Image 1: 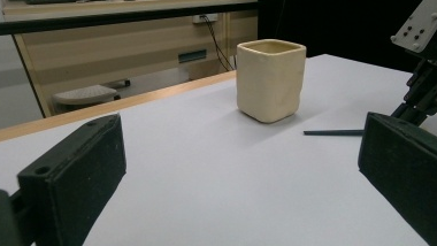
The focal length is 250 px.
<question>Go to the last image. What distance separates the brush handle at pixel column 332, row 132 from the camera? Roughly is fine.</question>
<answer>34 cm</answer>
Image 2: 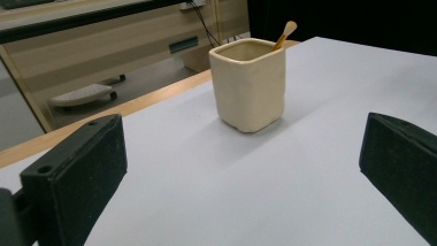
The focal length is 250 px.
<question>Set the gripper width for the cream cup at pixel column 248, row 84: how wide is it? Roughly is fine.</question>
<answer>9 cm</answer>
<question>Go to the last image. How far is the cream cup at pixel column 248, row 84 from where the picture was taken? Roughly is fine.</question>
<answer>30 cm</answer>
